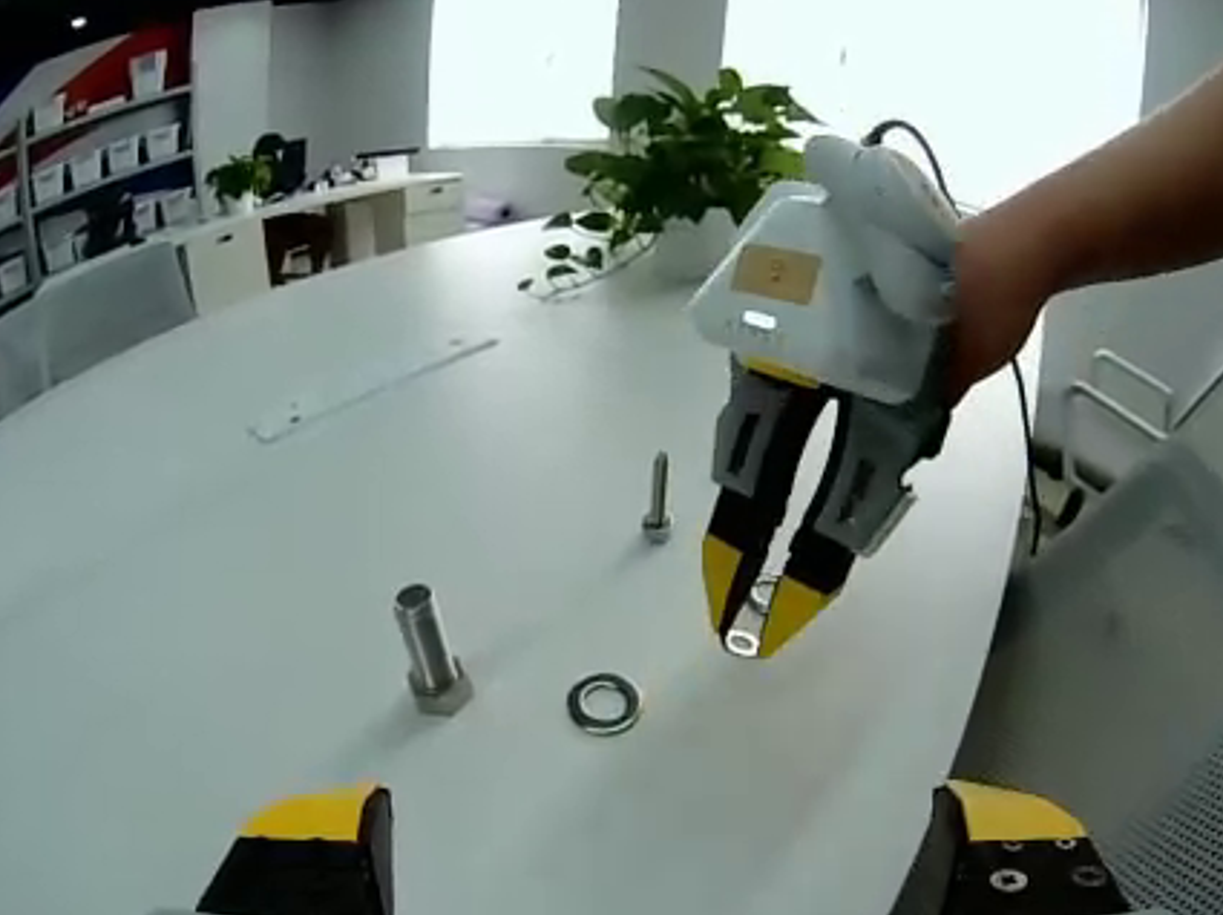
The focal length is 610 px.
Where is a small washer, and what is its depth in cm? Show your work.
Pixel: (614, 683)
Edge pixels: (568, 704), (640, 704)
Span in pixels = 640 - 568 = 72 px
Physical span ≈ 3.5 cm
Distance = focal length · physical span / span in pixels = 610 · 3.5 / 72 = 29.7 cm
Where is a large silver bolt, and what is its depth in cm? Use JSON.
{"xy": [441, 689], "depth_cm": 26.9}
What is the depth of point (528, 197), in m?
3.26
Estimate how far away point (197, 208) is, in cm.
285.6
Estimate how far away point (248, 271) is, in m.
1.98
